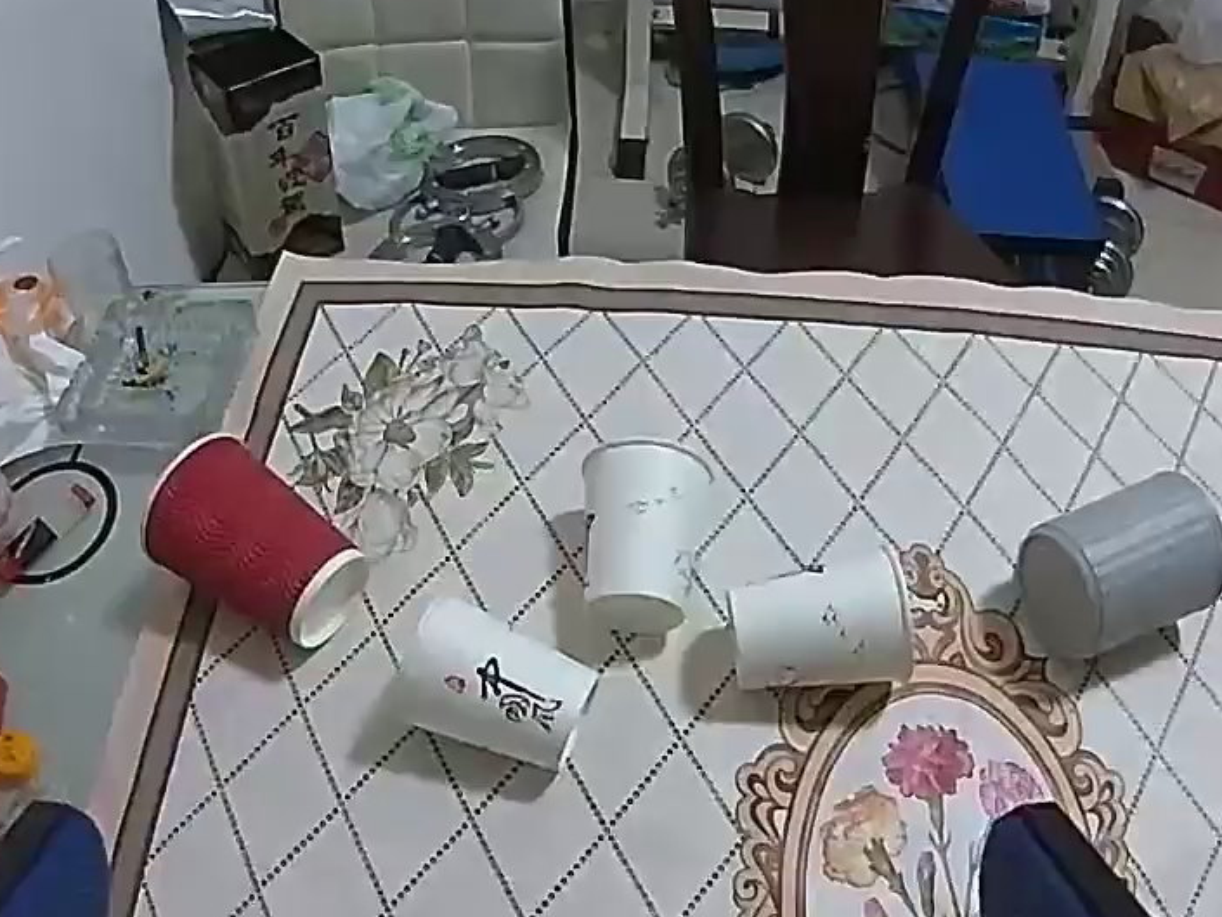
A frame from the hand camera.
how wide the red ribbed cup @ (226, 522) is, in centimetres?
7.2
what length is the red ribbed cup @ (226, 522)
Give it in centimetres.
12.7
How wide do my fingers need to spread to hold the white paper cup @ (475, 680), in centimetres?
6.0
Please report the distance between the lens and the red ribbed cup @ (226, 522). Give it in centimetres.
55.1
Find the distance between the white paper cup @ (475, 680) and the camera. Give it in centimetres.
50.1
